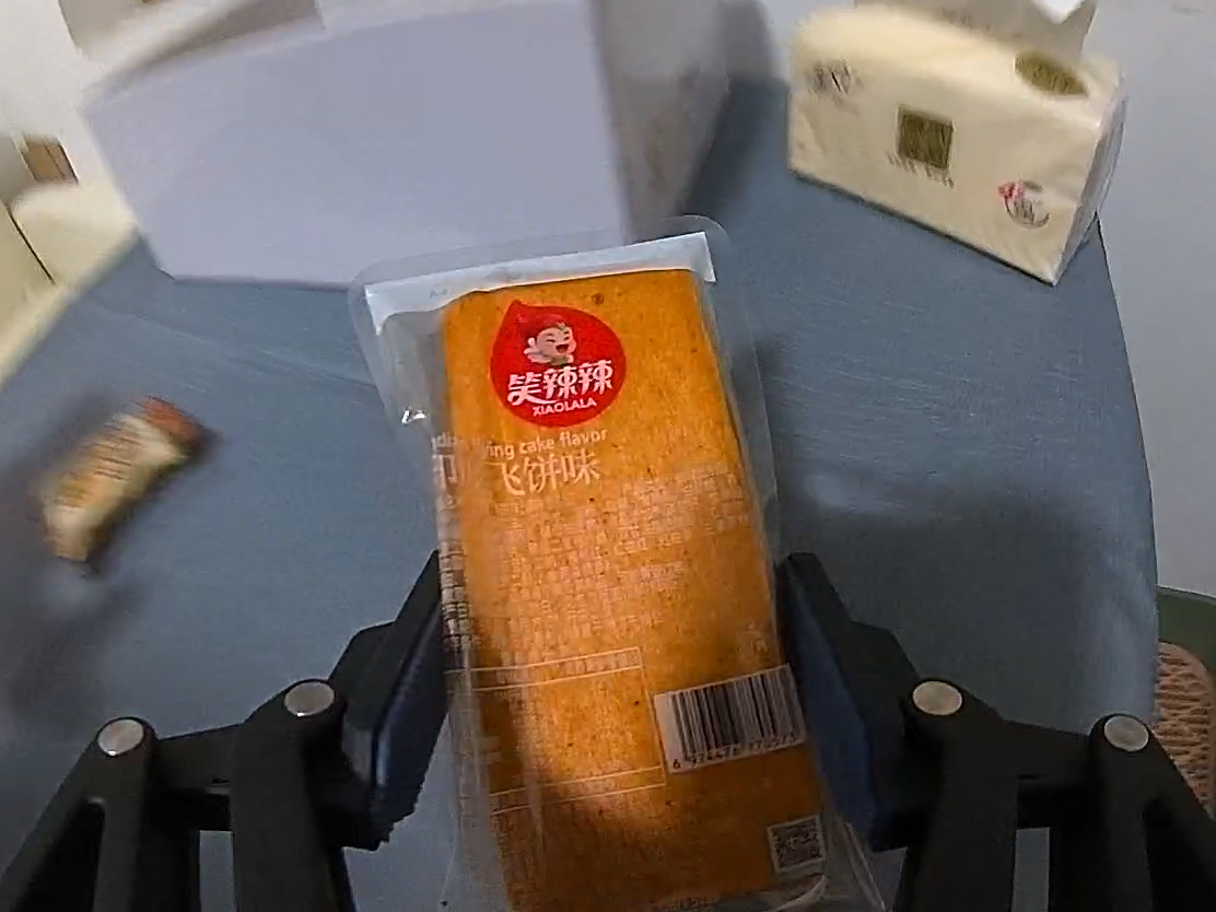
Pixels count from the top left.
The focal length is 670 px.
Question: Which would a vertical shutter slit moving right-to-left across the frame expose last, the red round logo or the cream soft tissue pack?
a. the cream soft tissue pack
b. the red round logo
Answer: b. the red round logo

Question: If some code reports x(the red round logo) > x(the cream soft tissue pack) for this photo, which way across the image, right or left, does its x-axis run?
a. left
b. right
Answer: a. left

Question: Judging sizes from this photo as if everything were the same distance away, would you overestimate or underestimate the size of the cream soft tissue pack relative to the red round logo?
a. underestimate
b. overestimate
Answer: a. underestimate

